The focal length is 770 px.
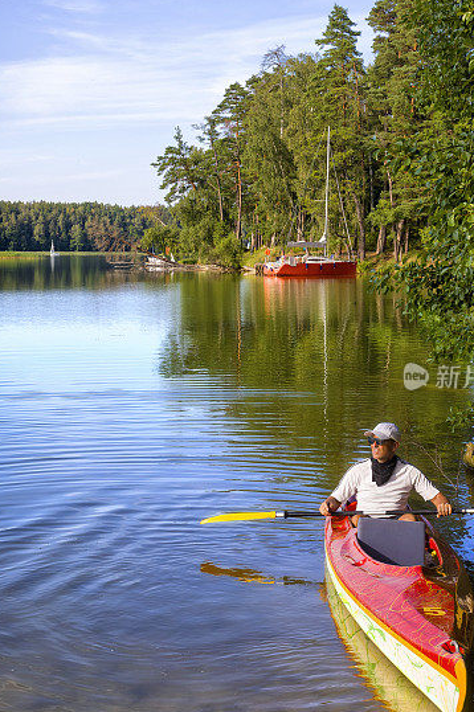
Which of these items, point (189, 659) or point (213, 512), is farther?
point (213, 512)

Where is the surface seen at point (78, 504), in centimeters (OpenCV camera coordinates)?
(-238, 224, 1157)

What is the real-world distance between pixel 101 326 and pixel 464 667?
32.3m

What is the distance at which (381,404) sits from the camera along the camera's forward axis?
60.0 feet

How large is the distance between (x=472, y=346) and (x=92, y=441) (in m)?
8.23

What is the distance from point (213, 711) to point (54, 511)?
563 cm

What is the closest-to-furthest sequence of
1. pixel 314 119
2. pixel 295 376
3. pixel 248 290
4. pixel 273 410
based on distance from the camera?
pixel 273 410
pixel 295 376
pixel 248 290
pixel 314 119

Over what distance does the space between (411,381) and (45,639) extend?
15.2m

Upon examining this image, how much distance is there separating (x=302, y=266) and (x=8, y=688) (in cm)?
6374

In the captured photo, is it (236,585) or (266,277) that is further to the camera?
(266,277)

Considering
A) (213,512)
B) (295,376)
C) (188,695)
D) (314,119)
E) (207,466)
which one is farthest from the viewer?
(314,119)

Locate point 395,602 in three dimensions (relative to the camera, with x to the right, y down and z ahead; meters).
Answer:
(1.43, 2.23, 6.85)

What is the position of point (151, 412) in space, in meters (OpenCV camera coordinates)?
(-1.98, 1.31, 17.85)

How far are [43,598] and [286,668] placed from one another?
2961mm

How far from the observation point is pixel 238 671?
6933 millimetres

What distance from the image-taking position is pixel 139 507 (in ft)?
37.6

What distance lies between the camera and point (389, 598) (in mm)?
6957

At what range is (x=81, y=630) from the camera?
25.3ft

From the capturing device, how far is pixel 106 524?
1073cm

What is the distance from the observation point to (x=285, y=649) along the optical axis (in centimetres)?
743

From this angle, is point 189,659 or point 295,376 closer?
point 189,659

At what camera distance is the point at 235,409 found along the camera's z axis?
1818cm

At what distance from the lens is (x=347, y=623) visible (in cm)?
789
